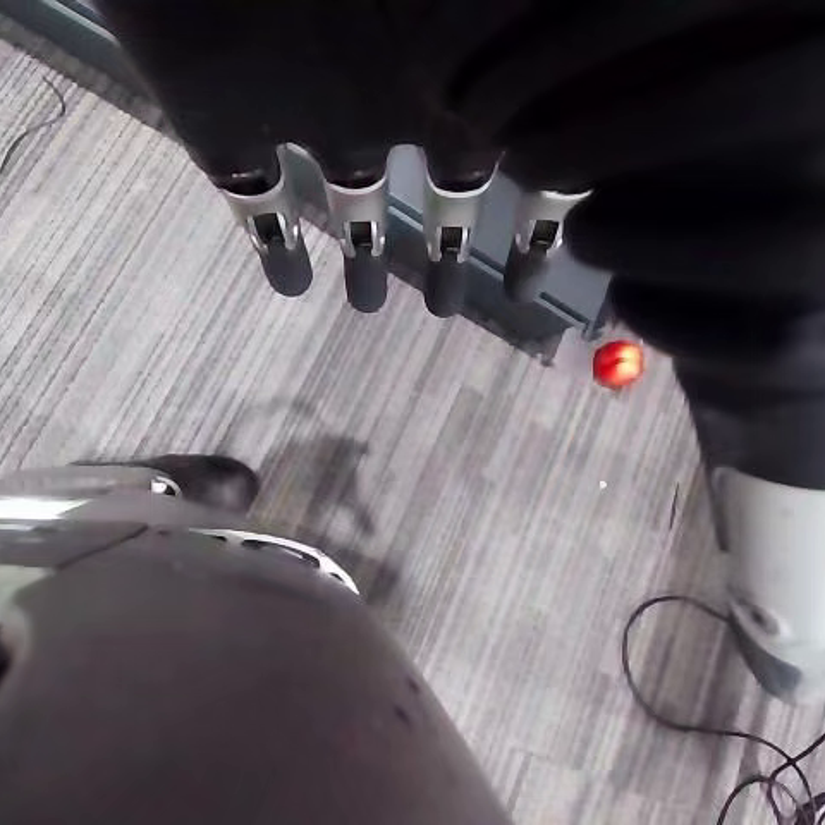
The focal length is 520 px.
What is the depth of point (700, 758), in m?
0.743
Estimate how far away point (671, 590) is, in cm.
75.7
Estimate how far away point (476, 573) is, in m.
0.672
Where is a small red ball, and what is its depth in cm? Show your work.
Pixel: (617, 363)
Opposite edges: (592, 364), (643, 364)
Apparent size = 643 - 592 = 51 px
Physical size: about 6.7 cm
Depth = focal length * physical size / apparent size = 520 * 6.7 / 51 = 68.3 cm
